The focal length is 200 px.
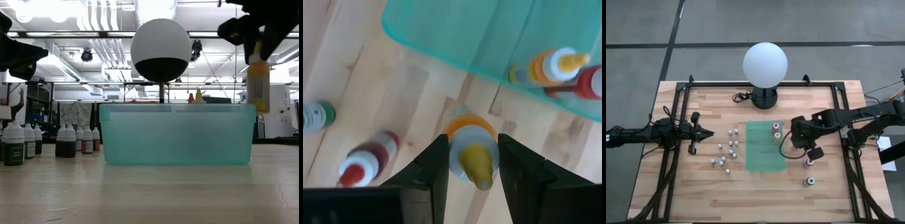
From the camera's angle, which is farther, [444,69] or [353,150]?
[444,69]

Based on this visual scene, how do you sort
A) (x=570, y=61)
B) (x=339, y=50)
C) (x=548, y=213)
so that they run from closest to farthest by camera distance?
(x=548, y=213) → (x=570, y=61) → (x=339, y=50)

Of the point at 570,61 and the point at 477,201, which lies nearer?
the point at 570,61

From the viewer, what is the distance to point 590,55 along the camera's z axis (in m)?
0.265

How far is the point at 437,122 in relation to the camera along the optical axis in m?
0.261

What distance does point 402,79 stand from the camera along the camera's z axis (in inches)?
10.01

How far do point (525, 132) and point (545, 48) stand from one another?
0.113m

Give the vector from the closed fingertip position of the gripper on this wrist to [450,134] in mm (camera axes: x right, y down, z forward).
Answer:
(-14, -6, 6)

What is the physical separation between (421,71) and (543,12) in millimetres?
175

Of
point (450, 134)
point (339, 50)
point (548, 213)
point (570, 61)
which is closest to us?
point (548, 213)

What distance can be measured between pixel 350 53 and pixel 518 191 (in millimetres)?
248

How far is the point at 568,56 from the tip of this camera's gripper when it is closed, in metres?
0.113

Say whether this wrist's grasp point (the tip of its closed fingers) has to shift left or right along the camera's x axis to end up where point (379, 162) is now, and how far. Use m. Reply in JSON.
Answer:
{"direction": "left", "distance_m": 0.078}

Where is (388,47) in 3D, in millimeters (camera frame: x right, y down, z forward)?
(-79, -79, 250)

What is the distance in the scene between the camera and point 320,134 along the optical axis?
0.253 metres

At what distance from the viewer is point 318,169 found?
256 mm

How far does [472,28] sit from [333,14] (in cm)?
16.8

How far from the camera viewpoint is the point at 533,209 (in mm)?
69

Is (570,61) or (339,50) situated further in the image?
(339,50)

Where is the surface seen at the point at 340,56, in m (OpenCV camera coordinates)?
(-0.136, -0.067, 0.248)

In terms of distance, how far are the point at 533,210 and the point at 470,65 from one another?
8.28 inches

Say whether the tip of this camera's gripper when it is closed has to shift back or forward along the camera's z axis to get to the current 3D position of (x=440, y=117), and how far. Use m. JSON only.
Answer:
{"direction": "forward", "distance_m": 0.151}

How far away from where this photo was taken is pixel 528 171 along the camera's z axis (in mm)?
71

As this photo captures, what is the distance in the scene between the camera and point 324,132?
25.3cm

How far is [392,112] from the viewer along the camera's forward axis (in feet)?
0.842

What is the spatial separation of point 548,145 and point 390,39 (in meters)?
0.247

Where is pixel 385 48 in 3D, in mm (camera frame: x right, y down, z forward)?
(-81, -78, 250)
